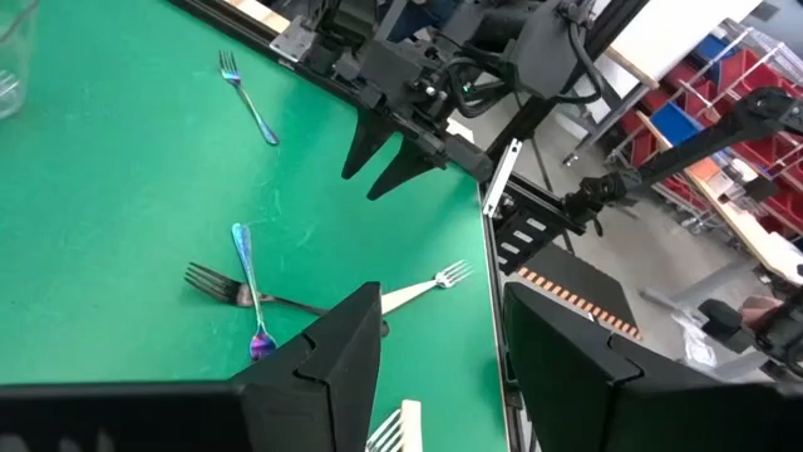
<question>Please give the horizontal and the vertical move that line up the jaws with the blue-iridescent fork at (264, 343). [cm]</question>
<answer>Left by 13.4 cm, down by 15.8 cm.</answer>
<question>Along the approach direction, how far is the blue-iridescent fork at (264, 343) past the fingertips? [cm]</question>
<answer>20.1 cm.</answer>
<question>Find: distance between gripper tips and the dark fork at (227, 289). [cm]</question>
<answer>31.1 cm.</answer>
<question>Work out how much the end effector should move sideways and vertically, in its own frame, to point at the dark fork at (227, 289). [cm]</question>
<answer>Left by 17.2 cm, down by 12.0 cm.</answer>
